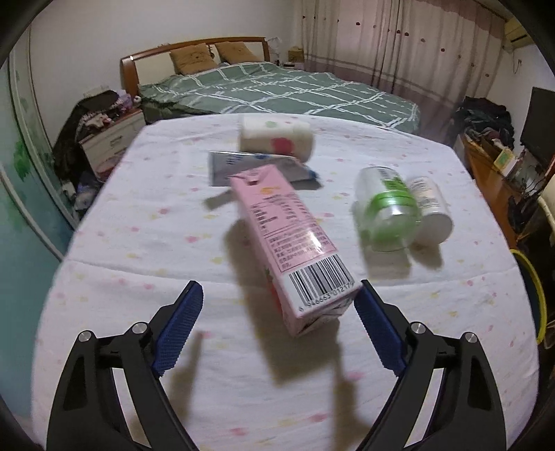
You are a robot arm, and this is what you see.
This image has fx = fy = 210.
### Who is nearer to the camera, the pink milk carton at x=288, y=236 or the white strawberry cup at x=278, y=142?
The pink milk carton.

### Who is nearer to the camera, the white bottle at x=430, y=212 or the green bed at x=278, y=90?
The white bottle.

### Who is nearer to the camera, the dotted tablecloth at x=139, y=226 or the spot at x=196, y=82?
The dotted tablecloth at x=139, y=226.

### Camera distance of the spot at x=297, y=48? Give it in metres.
Around 2.423 m.

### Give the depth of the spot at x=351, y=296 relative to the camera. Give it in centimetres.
Around 10.7 cm.

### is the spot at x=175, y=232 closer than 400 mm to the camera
Yes.

